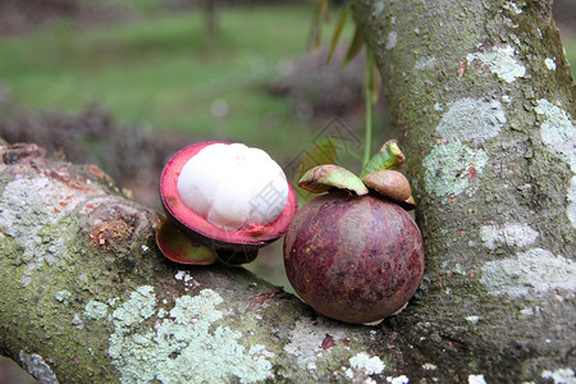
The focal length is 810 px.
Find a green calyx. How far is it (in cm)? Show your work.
Pixel: (368, 177)
Edge pixels: (300, 179), (405, 177)
Span in the image = √((405 − 300)² + (179 − 177)²) = 105 px
Actual span ≈ 4.3 cm
Distance from the camera = focal length × actual span ÷ span in the image = 810 × 4.3 ÷ 105 = 33.2 cm
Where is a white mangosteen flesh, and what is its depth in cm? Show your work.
Pixel: (233, 186)
Edge pixels: (178, 177), (287, 195)
Span in the image = √((287 − 178)² + (195 − 177)²) = 110 px
Actual span ≈ 4.8 cm
Distance from the camera = focal length × actual span ÷ span in the image = 810 × 4.8 ÷ 110 = 35.3 cm
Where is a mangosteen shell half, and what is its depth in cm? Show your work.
Pixel: (210, 232)
Edge pixels: (160, 182), (268, 243)
Span in the image = √((268 − 160)² + (243 − 182)²) = 124 px
Actual span ≈ 5.4 cm
Distance from the camera = focal length × actual span ÷ span in the image = 810 × 5.4 ÷ 124 = 35.3 cm
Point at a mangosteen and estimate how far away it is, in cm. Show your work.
Pixel: (355, 245)
Edge pixels: (353, 323), (387, 144)
Span in the image = √((387 − 353)² + (323 − 144)²) = 182 px
Actual span ≈ 7.4 cm
Distance from the camera = focal length × actual span ÷ span in the image = 810 × 7.4 ÷ 182 = 32.9 cm
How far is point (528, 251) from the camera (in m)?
0.318
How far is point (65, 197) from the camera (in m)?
0.359
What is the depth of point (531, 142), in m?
0.337
